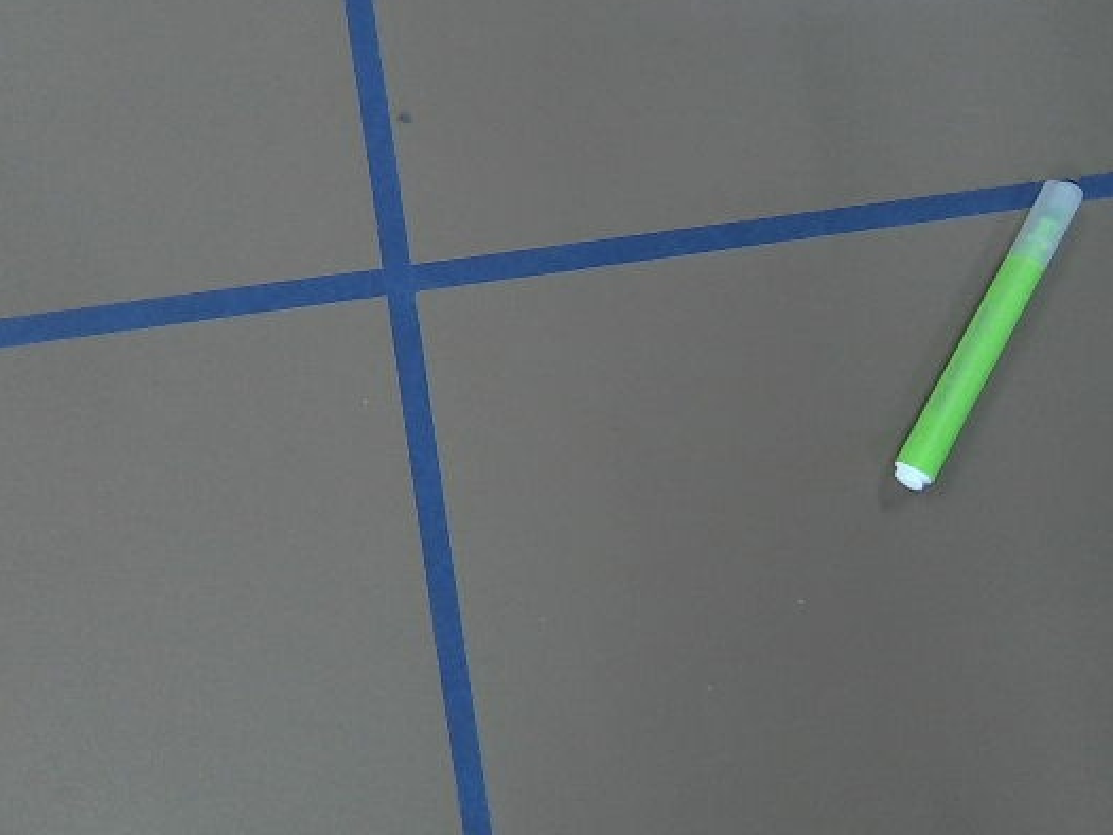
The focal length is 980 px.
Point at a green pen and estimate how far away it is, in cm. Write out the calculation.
Location: (984, 340)
Endpoints: (905, 488), (1067, 180)
Apparent size = √((1067 − 905)² + (488 − 180)²) = 348 px
Physical size ≈ 13.9 cm
Distance = focal length × physical size ÷ apparent size = 980 × 13.9 ÷ 348 = 39.1 cm
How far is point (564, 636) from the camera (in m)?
0.366
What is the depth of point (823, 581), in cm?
38.0
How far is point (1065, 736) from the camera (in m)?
0.390
